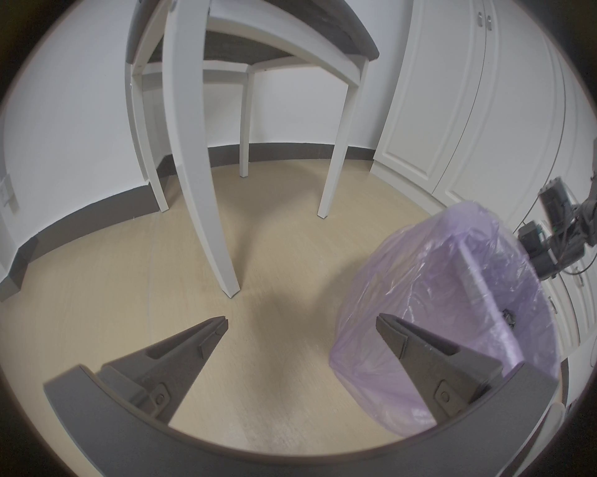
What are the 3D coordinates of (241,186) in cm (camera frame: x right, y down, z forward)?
(-20.6, -19.0, 55.0)

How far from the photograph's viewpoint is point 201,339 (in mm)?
66

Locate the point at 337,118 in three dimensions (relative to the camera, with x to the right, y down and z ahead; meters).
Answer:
(0.225, -0.690, 0.769)

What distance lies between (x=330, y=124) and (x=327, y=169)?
28.6cm

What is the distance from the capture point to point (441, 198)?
57.1 centimetres

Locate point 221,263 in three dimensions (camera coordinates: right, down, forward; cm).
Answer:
(-10.3, 3.2, 20.2)

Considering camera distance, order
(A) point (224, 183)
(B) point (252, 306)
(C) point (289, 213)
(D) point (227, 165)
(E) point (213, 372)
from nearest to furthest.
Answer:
(E) point (213, 372), (B) point (252, 306), (C) point (289, 213), (A) point (224, 183), (D) point (227, 165)

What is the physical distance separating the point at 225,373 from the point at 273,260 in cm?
22.9

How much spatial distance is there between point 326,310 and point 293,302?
6.1 centimetres

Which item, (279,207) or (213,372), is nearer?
(213,372)

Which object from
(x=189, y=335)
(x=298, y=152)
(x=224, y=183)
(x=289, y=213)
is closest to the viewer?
(x=189, y=335)

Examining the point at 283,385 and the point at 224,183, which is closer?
the point at 283,385

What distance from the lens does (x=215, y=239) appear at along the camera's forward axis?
0.173m

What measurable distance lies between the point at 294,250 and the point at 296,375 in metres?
0.251

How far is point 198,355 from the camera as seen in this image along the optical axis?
61 mm

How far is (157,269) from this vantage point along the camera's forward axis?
0.902 ft

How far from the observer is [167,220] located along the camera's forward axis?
37.7 centimetres

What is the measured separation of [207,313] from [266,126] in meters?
0.769

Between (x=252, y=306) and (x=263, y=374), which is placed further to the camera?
(x=252, y=306)

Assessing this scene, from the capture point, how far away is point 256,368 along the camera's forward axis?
7.75 inches

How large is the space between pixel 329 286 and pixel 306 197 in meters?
0.337

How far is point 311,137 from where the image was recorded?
31.20 inches

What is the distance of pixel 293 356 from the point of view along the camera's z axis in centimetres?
21.8
